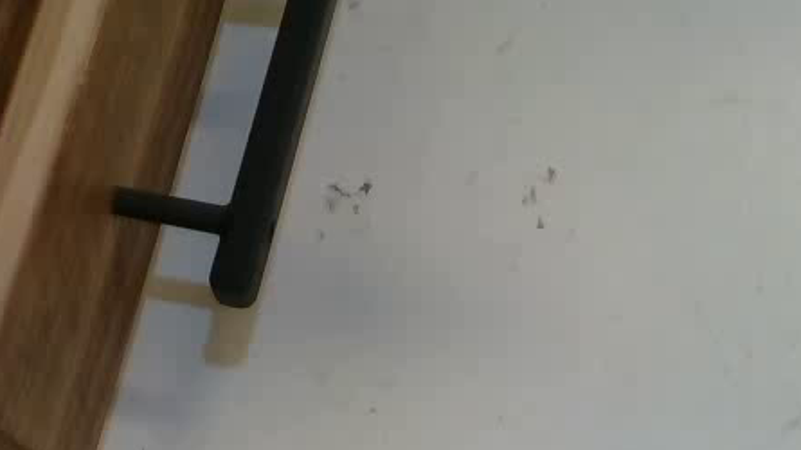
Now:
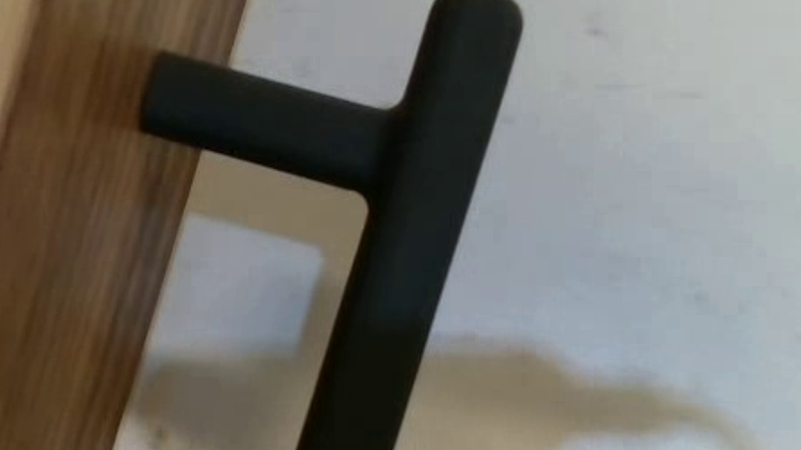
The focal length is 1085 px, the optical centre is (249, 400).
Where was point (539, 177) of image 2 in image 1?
[756, 9]
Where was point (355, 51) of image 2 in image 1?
out of view
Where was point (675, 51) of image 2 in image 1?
out of view
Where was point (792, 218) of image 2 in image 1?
out of view
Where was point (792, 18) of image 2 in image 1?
out of view
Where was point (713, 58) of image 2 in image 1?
out of view
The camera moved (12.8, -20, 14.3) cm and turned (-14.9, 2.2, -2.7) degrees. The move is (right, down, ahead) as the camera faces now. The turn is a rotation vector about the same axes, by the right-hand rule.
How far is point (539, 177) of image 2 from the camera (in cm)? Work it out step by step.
Match in image 1: (756, 9)
Lens distortion: small
With the camera's turn undone = (756, 9) rotated by (14.9, -2.2, 2.7) degrees = (799, -312)
Parallax in y = -312 − 177 = -489 px
Pixels from centre = -312 − 400 = -712 px
Depth = (focal length × move down − pixels from centre × move ahead) / parallax = (1085 × (-20) − (-712) × 14.3) / (-489) = (-21700 − (-10181.6)) / (-489) = -11518.4 / (-489) = 23.6 cm
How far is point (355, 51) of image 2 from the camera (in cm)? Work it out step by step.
Match in image 1: out of view, so can't triangulate
Estimated depth ≈ 24.7 cm
